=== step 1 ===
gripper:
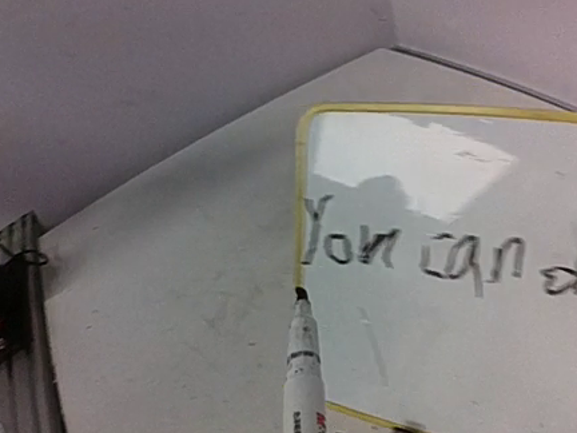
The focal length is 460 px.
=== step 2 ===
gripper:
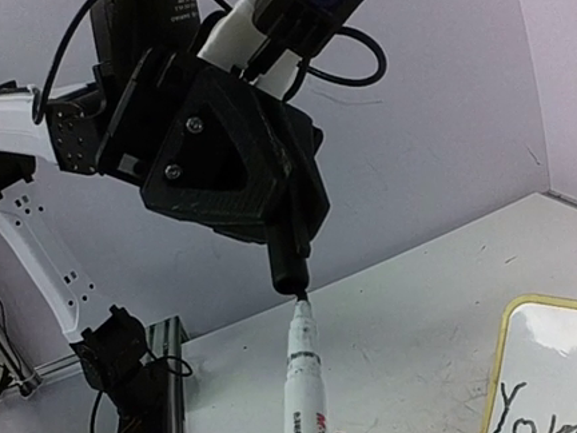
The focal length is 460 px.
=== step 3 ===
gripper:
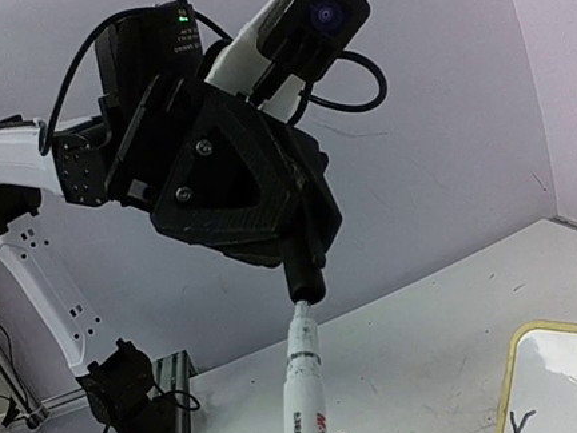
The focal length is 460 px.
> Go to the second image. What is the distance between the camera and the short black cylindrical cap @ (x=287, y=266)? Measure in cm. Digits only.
14.0
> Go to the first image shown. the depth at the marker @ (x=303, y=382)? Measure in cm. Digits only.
10.3
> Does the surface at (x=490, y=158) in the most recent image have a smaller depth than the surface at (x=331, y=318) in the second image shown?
no
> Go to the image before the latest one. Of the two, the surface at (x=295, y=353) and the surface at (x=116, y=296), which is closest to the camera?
surface at (x=295, y=353)
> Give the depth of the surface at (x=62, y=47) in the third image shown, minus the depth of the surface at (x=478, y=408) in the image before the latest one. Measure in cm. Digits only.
18.0
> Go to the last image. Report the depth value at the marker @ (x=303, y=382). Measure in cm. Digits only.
10.4
